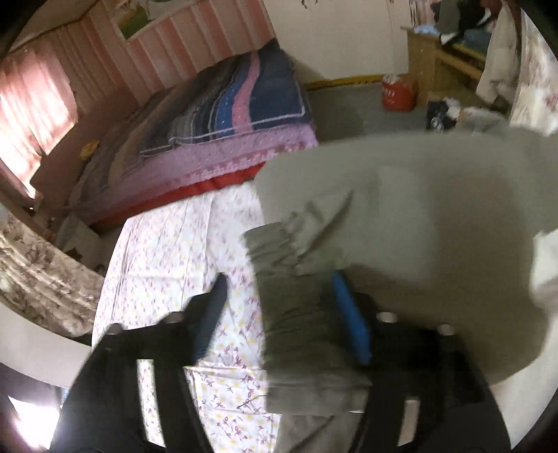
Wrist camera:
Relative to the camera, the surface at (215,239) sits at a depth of 202 mm.
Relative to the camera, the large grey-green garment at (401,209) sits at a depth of 117 mm.
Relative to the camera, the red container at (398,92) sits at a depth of 1274 mm.
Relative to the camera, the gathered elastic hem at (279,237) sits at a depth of 121 mm.
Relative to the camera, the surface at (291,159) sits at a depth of 187 mm.
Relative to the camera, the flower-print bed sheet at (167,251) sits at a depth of 213 mm.
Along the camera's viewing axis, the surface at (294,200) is 149 mm out.
